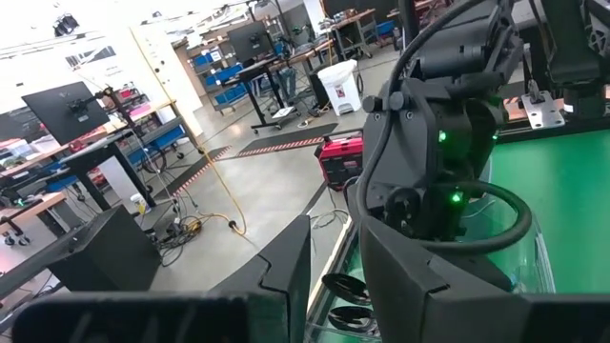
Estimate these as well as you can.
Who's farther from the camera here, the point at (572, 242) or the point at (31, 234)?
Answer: the point at (31, 234)
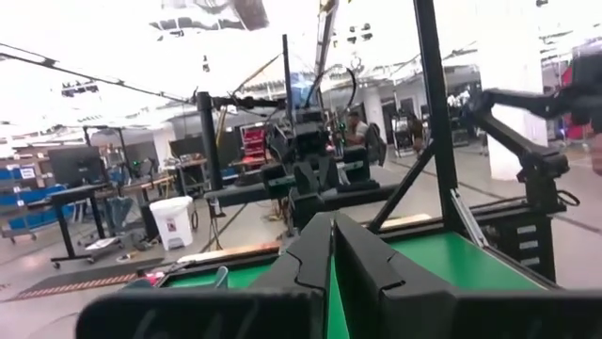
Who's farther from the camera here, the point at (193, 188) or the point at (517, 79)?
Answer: the point at (193, 188)
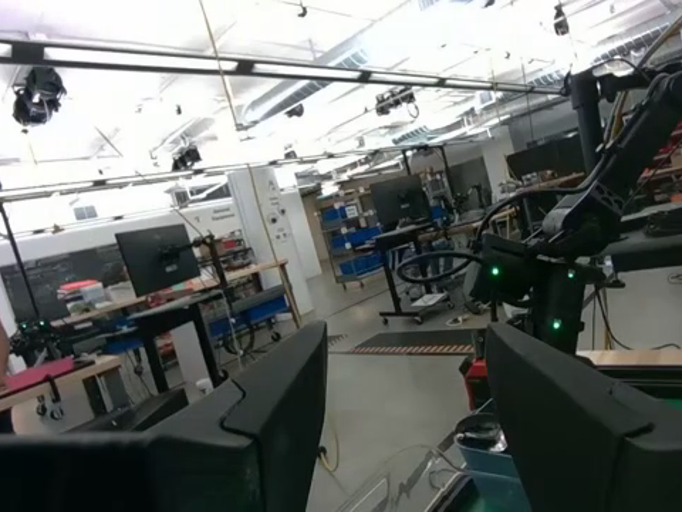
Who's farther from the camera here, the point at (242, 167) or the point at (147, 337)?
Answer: the point at (242, 167)
